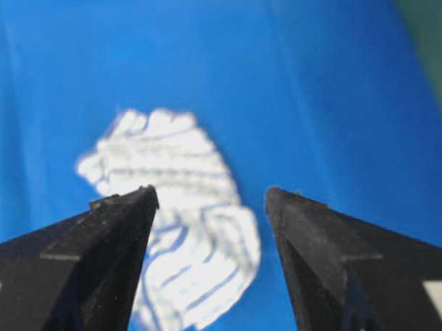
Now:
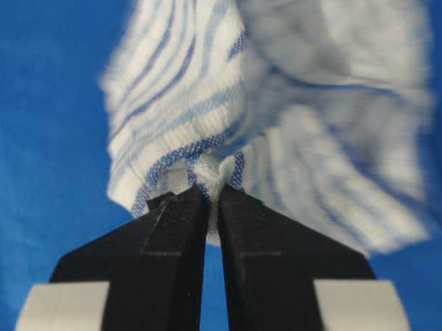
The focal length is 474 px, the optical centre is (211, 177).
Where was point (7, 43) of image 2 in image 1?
[59, 135]
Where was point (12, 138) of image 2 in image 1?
[55, 190]
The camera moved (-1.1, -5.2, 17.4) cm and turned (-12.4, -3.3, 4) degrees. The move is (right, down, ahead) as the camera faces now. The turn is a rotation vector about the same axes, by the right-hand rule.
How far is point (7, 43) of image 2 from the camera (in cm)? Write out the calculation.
In image 1: (59, 135)
Lens distortion: small
Corrected for the turn = (59, 135) rotated by (12.4, 3.3, -4) degrees = (77, 40)
Shift in x = 77 - 7 = 70 px
Pixels from centre = 77 - 211 = -134 px
Depth = (focal length × move right - pixels from centre × move ahead) / shift = (474 × (-1.1) - (-134) × 17.4) / 70 = (-521.4 - (-2331.6)) / 70 = 1810.2 / 70 = 25.9 cm
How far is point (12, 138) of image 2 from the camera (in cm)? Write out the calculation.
In image 1: (55, 190)
Lens distortion: small
Corrected for the turn = (55, 190) rotated by (12.4, 3.3, -4) degrees = (80, 97)
Shift in x = 80 - 12 = 68 px
Pixels from centre = 80 - 211 = -131 px
Depth = (focal length × move right - pixels from centre × move ahead) / shift = (474 × (-1.1) - (-131) × 17.4) / 68 = (-521.4 - (-2279.4)) / 68 = 1758 / 68 = 25.9 cm
